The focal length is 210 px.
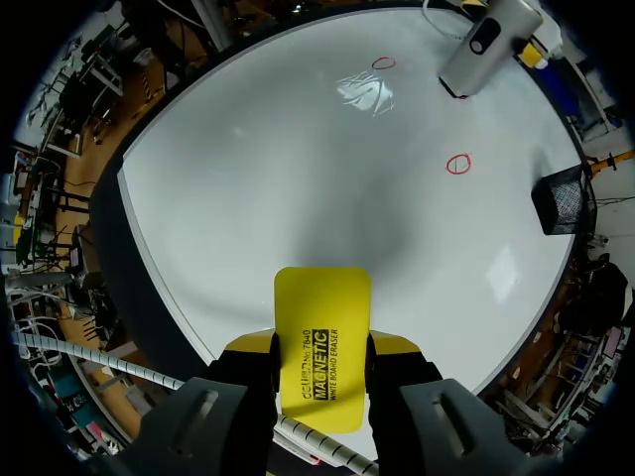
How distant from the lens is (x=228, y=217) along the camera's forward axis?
0.604 feet

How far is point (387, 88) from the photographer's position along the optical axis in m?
0.185

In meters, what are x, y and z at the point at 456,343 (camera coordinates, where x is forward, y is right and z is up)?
(0.174, 0.146, -0.110)

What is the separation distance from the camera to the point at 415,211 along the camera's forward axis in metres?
0.180

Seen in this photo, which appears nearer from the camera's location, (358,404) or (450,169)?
(358,404)

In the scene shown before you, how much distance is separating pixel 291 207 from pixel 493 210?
0.223 metres

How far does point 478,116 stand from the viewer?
7.17 inches

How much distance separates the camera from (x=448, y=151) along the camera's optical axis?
18.1cm

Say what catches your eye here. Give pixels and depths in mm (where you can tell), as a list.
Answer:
- yellow eraser (322, 298): 95 mm
- probe (481, 45)

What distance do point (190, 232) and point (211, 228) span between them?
0.027 metres

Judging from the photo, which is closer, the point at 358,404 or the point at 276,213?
the point at 358,404

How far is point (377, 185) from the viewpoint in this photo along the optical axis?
0.597 feet

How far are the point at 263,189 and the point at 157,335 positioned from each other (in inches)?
8.86

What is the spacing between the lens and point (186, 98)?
0.628ft

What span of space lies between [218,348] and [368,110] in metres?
0.295

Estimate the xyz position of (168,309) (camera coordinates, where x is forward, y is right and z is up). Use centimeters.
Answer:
(18.2, -17.6, -7.7)

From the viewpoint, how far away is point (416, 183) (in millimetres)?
181
